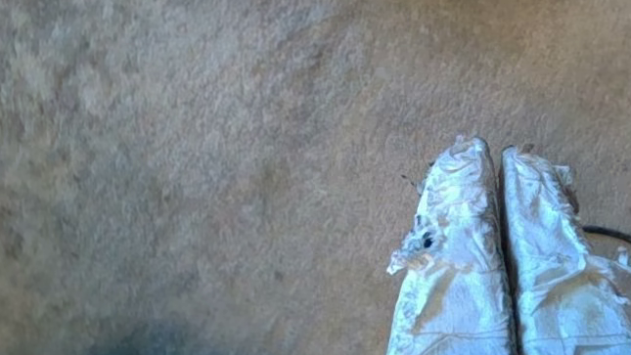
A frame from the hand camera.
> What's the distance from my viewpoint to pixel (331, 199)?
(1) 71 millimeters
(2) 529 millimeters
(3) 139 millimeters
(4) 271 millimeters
(2)
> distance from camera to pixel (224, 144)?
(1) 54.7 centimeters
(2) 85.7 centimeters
(1)
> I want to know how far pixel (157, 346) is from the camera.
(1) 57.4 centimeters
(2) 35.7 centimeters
(1)
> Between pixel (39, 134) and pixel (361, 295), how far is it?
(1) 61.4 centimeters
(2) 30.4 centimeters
(2)
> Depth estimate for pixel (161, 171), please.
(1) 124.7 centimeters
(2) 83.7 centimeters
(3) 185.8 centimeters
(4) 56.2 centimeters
(4)
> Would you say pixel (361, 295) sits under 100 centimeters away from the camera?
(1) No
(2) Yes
(2)
